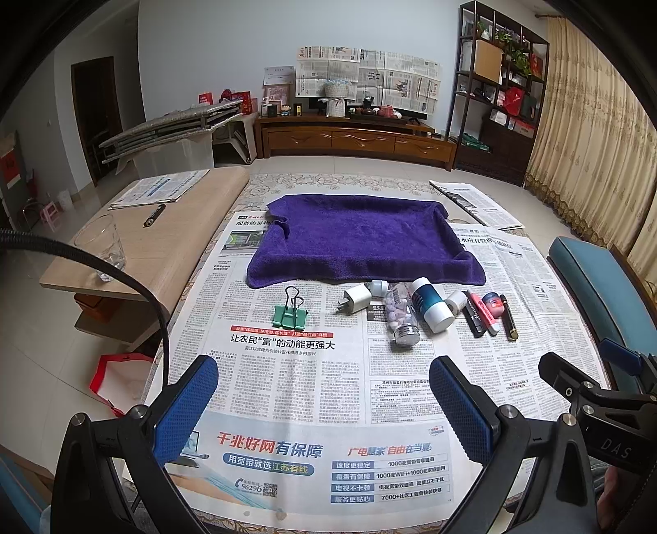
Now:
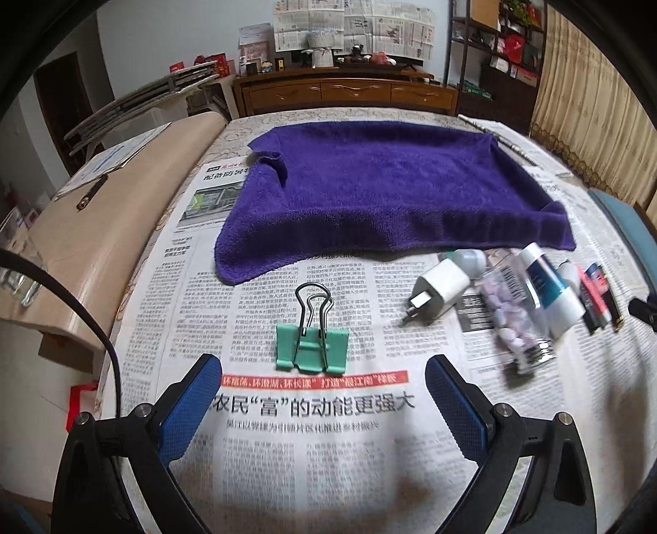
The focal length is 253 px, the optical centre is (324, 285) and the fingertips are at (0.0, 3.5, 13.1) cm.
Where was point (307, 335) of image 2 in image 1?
[288, 310]
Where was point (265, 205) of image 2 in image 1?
[276, 250]
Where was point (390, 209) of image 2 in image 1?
[337, 258]
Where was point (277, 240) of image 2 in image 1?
[280, 269]
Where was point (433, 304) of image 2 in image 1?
[350, 304]
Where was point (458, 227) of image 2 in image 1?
[376, 269]
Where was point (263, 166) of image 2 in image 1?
[276, 226]
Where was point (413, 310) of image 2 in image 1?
[340, 307]
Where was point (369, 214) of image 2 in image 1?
[326, 260]
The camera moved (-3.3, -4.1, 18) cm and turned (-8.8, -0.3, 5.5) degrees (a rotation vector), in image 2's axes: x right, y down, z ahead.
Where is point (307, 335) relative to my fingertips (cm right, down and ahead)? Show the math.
In image 1: (288, 310)
Lens distortion: small
Corrected for the turn = (288, 310) rotated by (8.8, 0.3, -5.5) degrees = (290, 274)
Shift in y = 274 − 335 = -61 px
Pixels from centre = 274 − 285 = -11 px
Depth = (focal length × move down − pixels from centre × move ahead) / shift = (253 × (-4.1) − (-11) × 18) / (-61) = (-1037.3 − (-198)) / (-61) = -839.3 / (-61) = 13.8 cm
Right of the camera = (x − centre x) × depth / focal length = (307 − 324) × 13.8 / 253 = -0.9 cm
Down from the camera = (y − centre y) × depth / focal length = (335 − 285) × 13.8 / 253 = 2.7 cm
Offset = (right, down, depth) − fingertips = (-0.9, 2.7, 13.8) − (0.0, 3.5, 13.1) = (-0.9, -0.8, 0.7) cm
Would closing now pinch that exact spot? maybe
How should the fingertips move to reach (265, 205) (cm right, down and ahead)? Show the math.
In image 1: (276, 250)
Lens distortion: small
Corrected for the turn = (276, 250) rotated by (8.8, 0.3, -5.5) degrees = (271, 214)
Shift in y = 214 − 205 = 9 px, too small to triangulate
Depth by eye ≈ 18.8 cm
Right of the camera ≈ -4.6 cm
Down from the camera ≈ -6.3 cm
Offset = (right, down, depth) − fingertips = (-4.6, -6.3, 18.8) − (0.0, 3.5, 13.1) = (-4.6, -9.8, 5.7) cm
Would closing now pinch that exact spot? no
